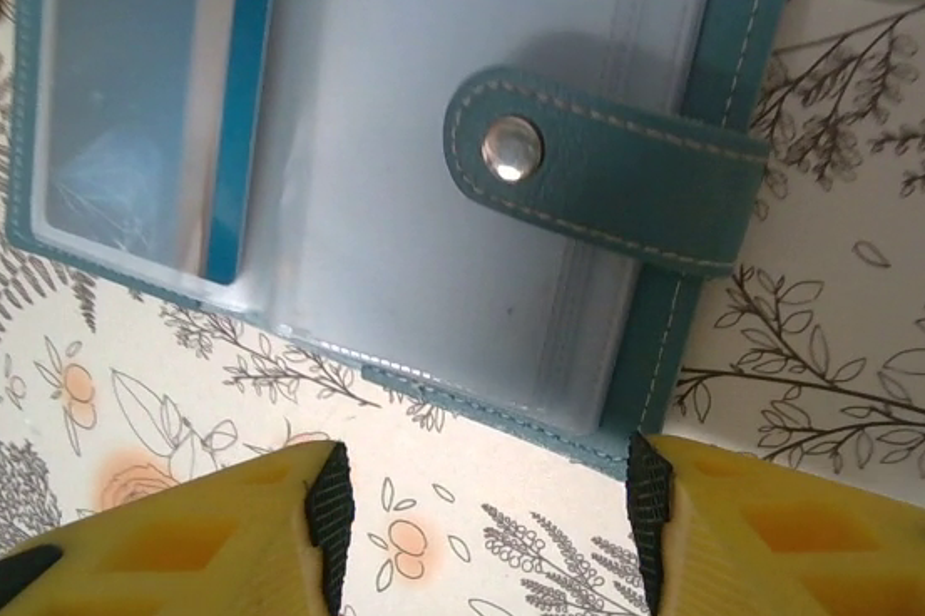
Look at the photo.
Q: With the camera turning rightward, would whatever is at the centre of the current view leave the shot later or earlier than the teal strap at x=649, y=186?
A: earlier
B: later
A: A
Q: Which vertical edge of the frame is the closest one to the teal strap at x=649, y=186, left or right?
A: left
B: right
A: B
